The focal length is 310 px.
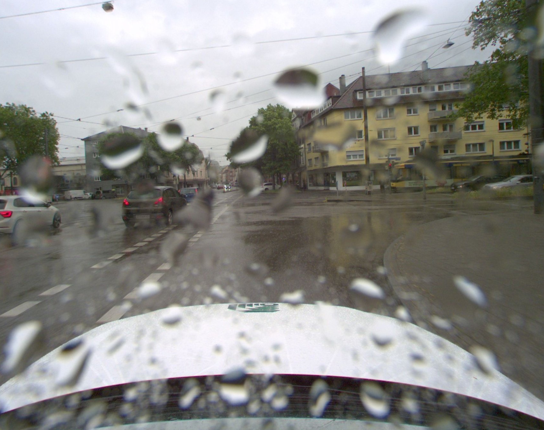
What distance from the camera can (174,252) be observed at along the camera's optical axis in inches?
283

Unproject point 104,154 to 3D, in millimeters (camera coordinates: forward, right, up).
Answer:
(57673, -33016, 11582)

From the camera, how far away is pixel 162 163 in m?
69.2

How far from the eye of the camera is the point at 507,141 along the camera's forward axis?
4123cm

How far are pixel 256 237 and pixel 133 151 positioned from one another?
59.2 meters

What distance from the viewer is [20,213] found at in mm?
9752

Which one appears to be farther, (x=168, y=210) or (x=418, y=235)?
(x=168, y=210)

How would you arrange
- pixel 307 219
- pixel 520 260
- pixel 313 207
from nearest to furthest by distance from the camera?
pixel 520 260
pixel 307 219
pixel 313 207

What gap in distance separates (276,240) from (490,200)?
18.6 metres

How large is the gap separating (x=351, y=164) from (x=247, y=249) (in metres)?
38.2

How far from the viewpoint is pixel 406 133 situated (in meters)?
42.1

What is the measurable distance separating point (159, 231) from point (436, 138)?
4177 cm

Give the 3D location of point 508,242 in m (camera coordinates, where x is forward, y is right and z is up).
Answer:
(7.51, 5.28, -0.58)

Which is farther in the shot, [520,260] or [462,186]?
[462,186]

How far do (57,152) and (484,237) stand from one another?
74653mm

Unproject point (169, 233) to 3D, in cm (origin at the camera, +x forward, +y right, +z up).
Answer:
(1033, -350, -61)

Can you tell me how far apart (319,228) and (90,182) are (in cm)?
7772

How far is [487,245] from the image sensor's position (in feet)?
24.0

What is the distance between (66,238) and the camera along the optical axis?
31.1 ft

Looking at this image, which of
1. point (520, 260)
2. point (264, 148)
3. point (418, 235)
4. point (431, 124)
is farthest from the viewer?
point (264, 148)

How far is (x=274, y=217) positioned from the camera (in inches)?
560

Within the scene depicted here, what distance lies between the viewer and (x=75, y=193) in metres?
66.4

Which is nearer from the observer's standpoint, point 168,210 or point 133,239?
point 133,239
